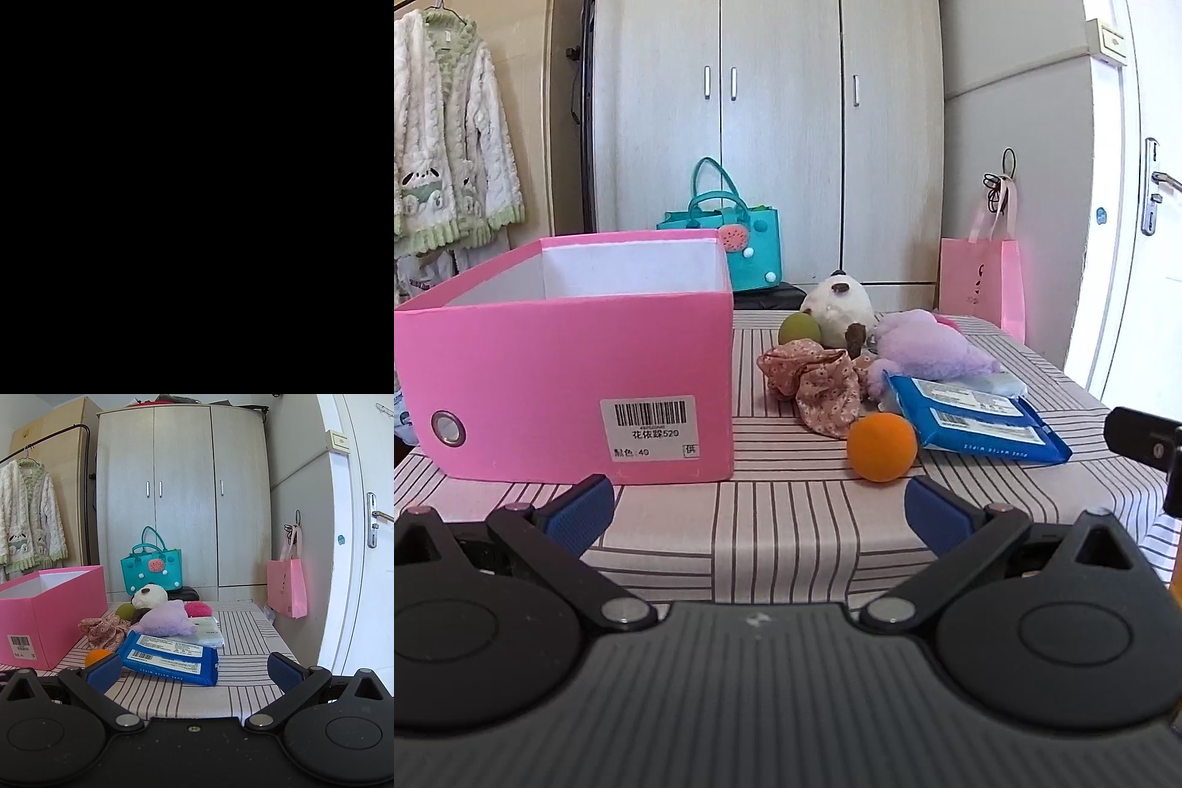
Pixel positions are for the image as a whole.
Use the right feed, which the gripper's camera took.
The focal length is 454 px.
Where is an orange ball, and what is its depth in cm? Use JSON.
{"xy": [881, 449], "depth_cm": 23.0}
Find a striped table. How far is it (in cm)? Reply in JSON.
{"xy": [783, 514], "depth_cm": 22.0}
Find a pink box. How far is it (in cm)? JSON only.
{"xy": [557, 388], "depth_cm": 20.8}
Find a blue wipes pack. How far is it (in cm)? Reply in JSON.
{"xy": [970, 419], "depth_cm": 26.5}
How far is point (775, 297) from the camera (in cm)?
108.1
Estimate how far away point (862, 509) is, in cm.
22.2
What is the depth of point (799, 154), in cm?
111.5
